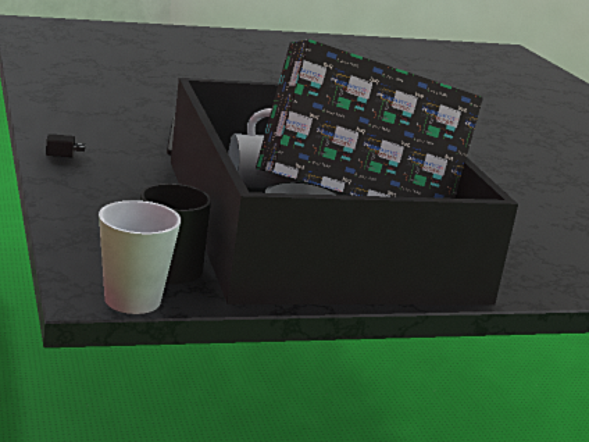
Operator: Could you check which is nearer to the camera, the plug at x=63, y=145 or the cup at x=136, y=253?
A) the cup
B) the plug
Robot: A
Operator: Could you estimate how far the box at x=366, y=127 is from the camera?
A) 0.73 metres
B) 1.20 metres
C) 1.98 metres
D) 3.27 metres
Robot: B
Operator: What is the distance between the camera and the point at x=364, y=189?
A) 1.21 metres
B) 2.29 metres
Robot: A
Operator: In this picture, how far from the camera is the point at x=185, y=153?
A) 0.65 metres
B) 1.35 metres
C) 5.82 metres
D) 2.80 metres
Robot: B
